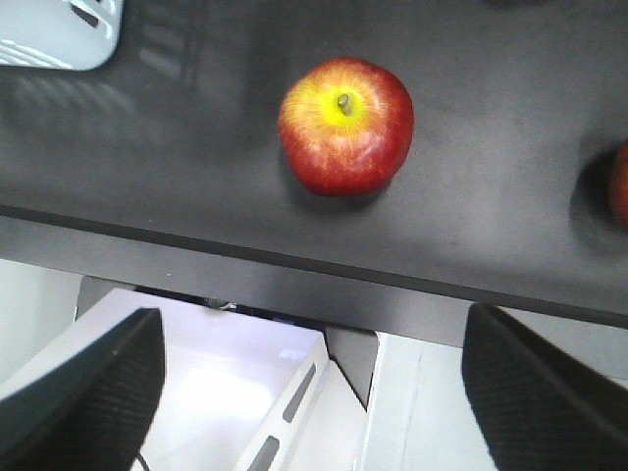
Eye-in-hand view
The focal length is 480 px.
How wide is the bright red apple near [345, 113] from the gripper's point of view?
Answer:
0.072 m, roughly.
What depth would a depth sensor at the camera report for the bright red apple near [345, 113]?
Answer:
The camera is 0.253 m from the bright red apple near [345, 113].
